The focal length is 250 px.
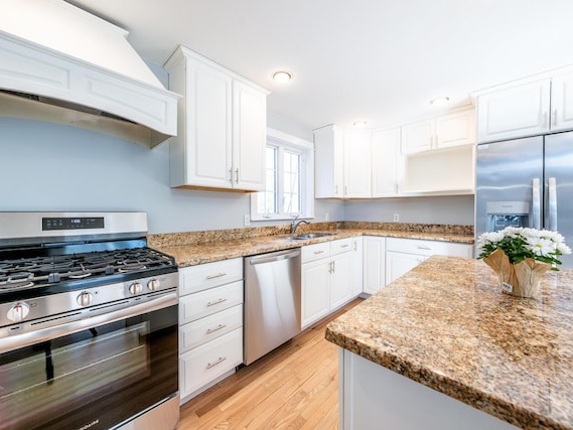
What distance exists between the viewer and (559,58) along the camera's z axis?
72.5 inches

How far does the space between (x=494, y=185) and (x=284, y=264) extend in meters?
2.01

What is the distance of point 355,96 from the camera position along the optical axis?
8.02ft

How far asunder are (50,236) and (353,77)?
2.44m

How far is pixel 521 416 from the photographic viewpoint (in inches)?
15.1

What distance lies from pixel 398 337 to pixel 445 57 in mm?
2126

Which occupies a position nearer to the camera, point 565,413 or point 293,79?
point 565,413

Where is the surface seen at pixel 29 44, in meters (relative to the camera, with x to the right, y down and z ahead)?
(-1.11, -0.73, 1.07)

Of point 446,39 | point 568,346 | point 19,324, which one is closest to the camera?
point 568,346

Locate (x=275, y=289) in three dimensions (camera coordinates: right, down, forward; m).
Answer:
(-0.09, 0.59, 1.94)

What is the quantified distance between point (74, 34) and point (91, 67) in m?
0.27

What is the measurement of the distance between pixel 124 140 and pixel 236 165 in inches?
31.6

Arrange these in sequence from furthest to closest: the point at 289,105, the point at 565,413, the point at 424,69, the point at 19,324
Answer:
the point at 289,105, the point at 424,69, the point at 19,324, the point at 565,413

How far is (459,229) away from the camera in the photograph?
2940mm

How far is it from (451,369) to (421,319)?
0.71 ft

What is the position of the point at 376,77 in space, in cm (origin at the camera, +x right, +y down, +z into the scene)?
(77, -118, 210)

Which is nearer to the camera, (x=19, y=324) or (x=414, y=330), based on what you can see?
(x=414, y=330)

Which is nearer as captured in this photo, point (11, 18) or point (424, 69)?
point (11, 18)

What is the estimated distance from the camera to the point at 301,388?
166 centimetres

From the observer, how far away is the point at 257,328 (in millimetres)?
1820

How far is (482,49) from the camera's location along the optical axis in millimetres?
1734

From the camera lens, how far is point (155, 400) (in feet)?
4.06

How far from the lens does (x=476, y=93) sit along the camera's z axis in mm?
2307
